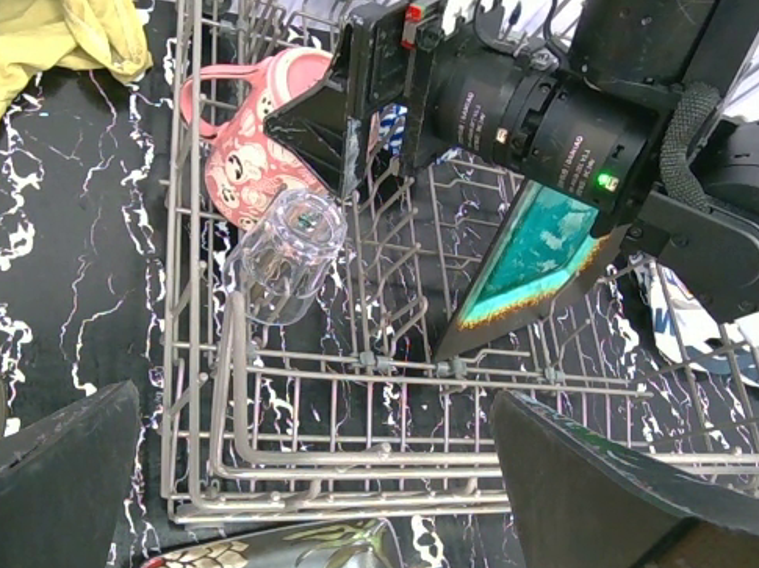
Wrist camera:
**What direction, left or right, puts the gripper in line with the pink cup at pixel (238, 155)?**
left

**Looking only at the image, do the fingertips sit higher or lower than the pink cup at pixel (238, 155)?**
lower

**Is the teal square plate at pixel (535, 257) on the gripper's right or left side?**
right

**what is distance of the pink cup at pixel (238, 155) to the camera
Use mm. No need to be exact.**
414

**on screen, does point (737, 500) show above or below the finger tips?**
below

